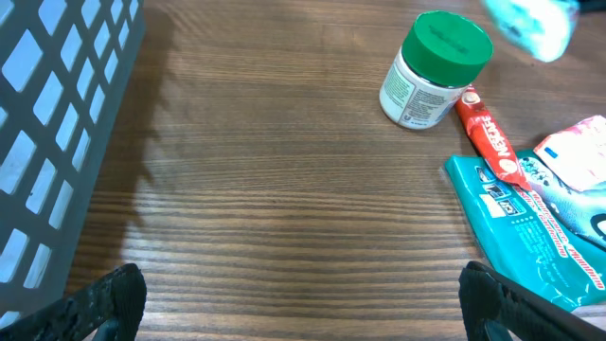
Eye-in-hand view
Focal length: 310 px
How far apart are the fingertips and the red sachet @ [485, 133]?
[A] 15 in
[B] 22 in
[C] 10 in
=> [C] 10 in
For alignment with the small packet @ [571, 151], would you move the gripper left or right?
[A] left
[B] right
=> [B] right
4 in forward along the gripper axis — would that still leave it short of the small packet @ [571, 151]?
[A] Yes
[B] No
=> [A] Yes
